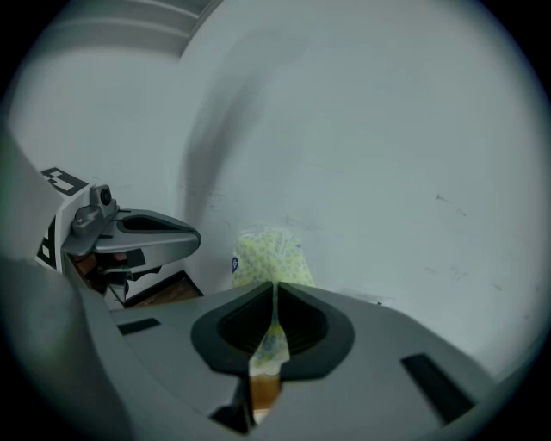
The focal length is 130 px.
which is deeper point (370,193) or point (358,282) point (358,282)
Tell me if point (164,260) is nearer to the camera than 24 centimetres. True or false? true
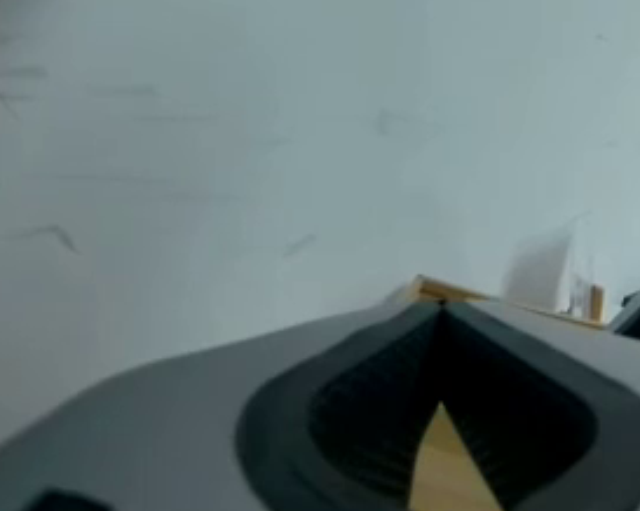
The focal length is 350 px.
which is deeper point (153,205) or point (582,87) point (582,87)
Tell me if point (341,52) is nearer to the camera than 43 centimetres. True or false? true
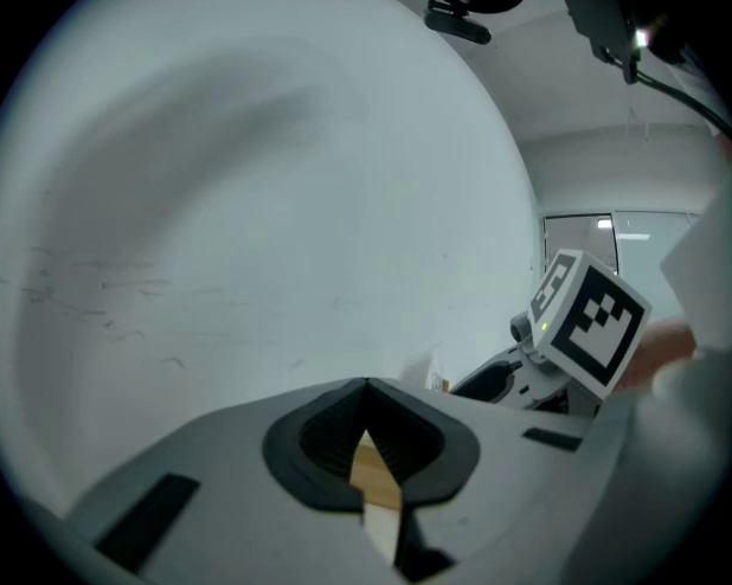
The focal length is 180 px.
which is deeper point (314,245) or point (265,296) point (314,245)
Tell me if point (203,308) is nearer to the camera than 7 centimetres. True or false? false
